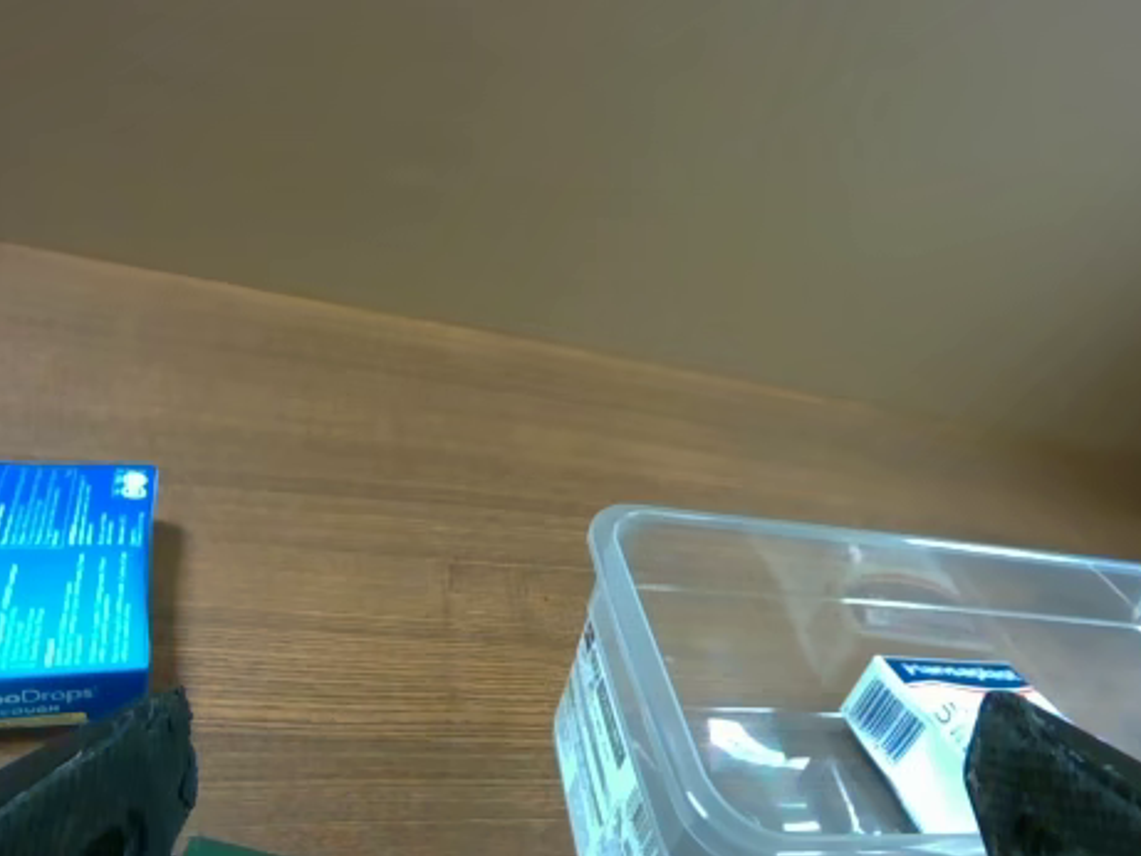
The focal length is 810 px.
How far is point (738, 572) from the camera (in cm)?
30.0
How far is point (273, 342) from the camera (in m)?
0.521
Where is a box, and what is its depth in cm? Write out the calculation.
Location: (919, 718)
Opposite edges: (894, 792), (974, 661)
Apparent size = √((974 - 894)² + (792 - 661)²) = 153 px
Real size ≈ 6.5 cm
Distance from the camera = focal length · real size / apparent size = 810 · 6.5 / 153 = 34.4 cm
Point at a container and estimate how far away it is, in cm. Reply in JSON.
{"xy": [610, 669], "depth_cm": 23.5}
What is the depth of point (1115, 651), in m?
0.369
